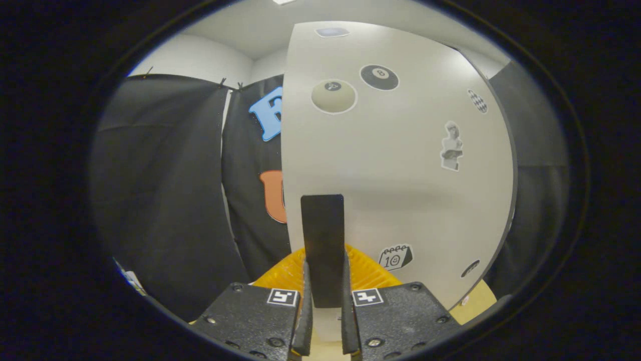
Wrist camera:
Farther one, the flat black handle @ <323, 235> or point <223, 164>?
point <223, 164>

Farther one, the white shoe cabinet door @ <400, 165> or point <363, 276>?
white shoe cabinet door @ <400, 165>

From where this photo was taken, how far away is point <416, 255> (millimeters)? Number only.
177

Along the viewing direction, how far away is point <382, 98> (millimeters)? Number only.
164

Quick one: depth of point <340, 87> (millimeters)? Number only.
164

Find the distance between point <344, 87> and the camera. I need it in millimeters. Number only.
164

How far is point <356, 138> from me, looking through this camera (millimeters)? Number only.
168

How far apart are the flat black handle @ <323, 235> and the white shoe cabinet door @ <400, 165> in real space, point to point (millimeters)? Number only.
120

